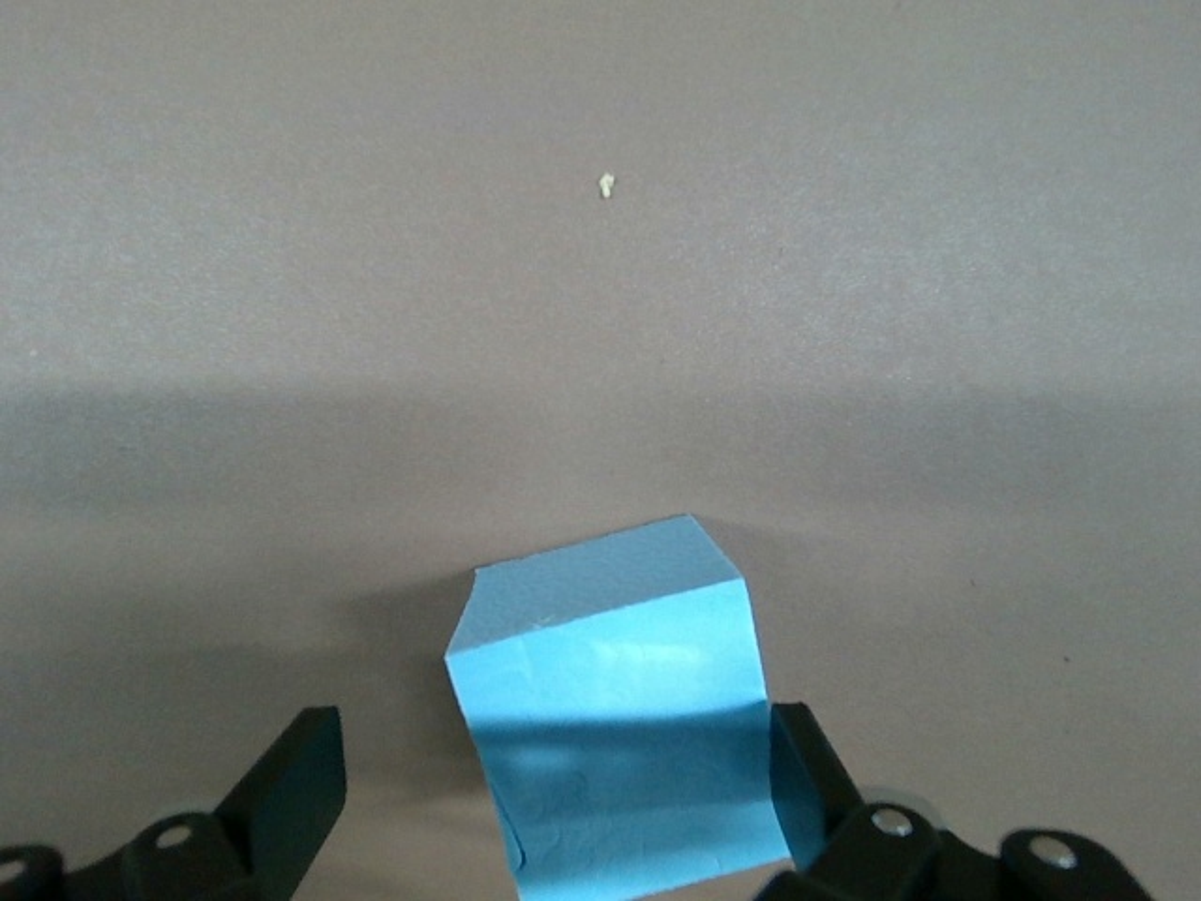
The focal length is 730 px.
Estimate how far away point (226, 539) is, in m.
0.19
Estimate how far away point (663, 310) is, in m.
0.19
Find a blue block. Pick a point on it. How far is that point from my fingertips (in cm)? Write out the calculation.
Where the fingertips would meet: pixel (557, 718), depth ≈ 16.4 cm
Blue block: pixel (603, 657), depth ≈ 13.8 cm
Forward = object depth - fingertip depth = 13.8 - 16.4 = -2.6 cm
Right of the fingertips ≈ 1.0 cm
Down from the fingertips ≈ -2.1 cm
Total distance = √(forward² + right² + down²) = √((-2.6)² + 1.0² + (-2.1)²) = 3.5 cm
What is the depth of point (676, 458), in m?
0.19
